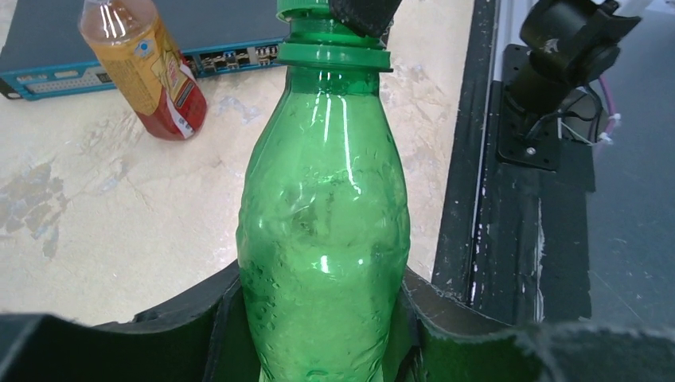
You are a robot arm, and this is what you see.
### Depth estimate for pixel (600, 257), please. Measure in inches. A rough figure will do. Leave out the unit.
14

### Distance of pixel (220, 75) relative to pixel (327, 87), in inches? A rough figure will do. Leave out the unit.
16

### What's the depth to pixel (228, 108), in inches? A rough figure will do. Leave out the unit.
17

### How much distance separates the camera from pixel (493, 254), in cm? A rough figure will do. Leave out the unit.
35

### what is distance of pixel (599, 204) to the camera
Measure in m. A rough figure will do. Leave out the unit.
0.37

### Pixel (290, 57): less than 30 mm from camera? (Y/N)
N.

